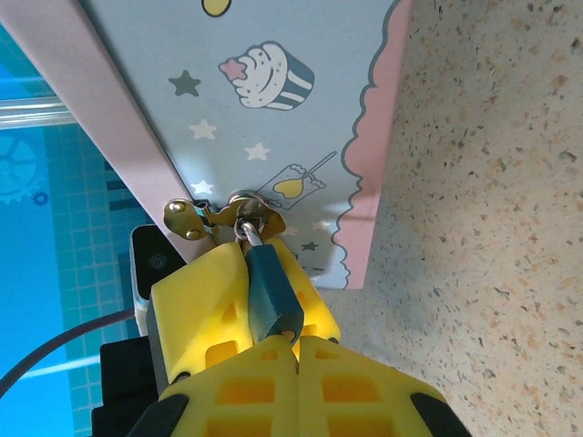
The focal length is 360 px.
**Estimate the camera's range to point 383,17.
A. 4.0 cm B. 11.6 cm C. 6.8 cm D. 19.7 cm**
C

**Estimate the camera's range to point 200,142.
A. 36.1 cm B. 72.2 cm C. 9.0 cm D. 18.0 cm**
C

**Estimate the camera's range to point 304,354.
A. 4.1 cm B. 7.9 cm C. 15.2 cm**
B

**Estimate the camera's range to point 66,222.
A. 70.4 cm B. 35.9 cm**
A

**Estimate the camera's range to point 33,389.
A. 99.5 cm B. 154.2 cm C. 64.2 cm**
C

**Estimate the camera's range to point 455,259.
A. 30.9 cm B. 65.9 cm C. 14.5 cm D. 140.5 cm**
C

